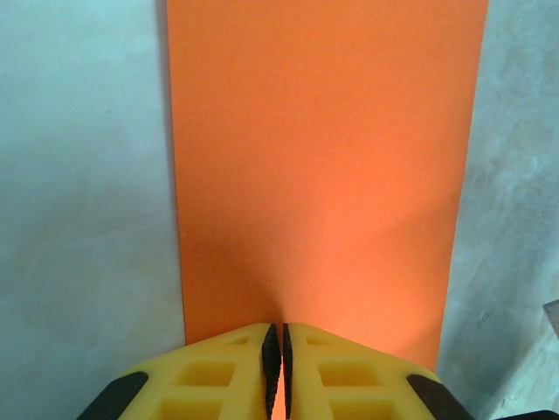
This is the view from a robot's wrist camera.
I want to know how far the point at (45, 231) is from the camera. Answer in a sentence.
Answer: Its depth is about 61 mm.
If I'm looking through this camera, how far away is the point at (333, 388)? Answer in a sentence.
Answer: It's 60 mm away.
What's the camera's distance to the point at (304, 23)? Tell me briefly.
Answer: About 82 mm.
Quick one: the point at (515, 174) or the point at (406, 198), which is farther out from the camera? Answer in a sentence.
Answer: The point at (515, 174) sits farther back.
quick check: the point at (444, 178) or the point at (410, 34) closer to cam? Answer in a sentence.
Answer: That's the point at (410, 34).
